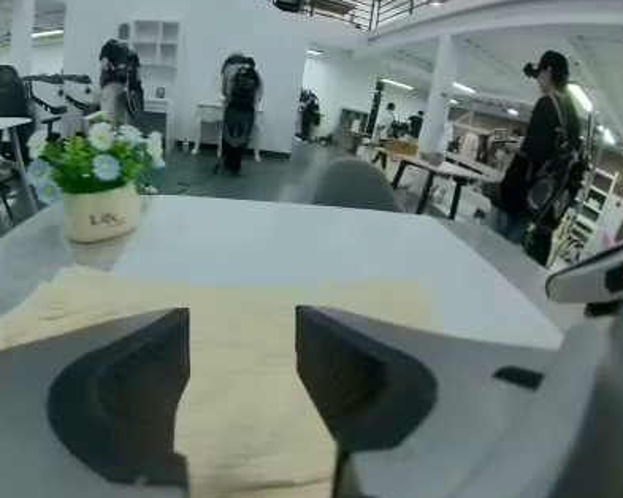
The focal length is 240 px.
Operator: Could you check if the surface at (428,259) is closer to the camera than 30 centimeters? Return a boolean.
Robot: False
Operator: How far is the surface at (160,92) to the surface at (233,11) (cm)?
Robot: About 164 centimeters.
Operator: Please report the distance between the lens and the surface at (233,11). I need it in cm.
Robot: About 220 centimeters.
